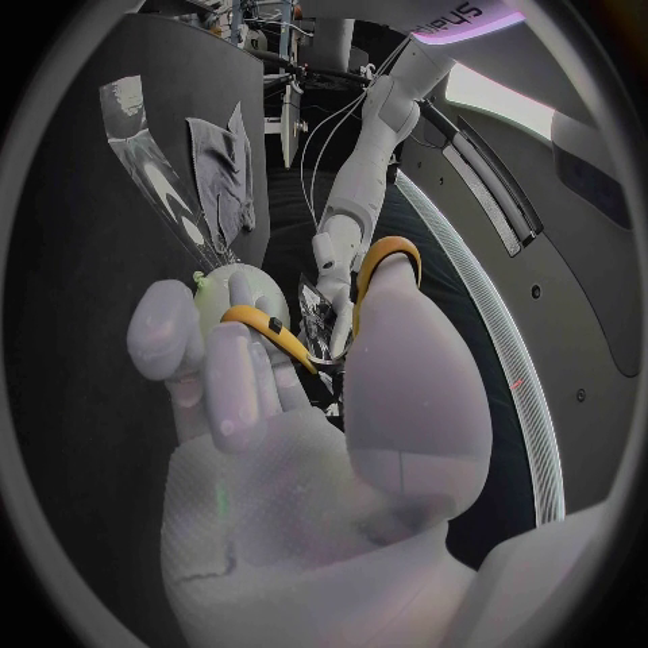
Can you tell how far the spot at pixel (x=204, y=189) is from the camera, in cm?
Approximately 25.0 cm.
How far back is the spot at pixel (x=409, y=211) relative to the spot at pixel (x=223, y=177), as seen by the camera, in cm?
Approximately 165.5 cm.
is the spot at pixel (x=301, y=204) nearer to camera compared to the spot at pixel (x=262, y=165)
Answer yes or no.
No.
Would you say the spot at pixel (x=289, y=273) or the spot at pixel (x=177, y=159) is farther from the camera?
The spot at pixel (x=289, y=273).
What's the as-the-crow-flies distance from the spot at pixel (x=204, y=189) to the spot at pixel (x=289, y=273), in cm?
Approximately 87.7 cm.
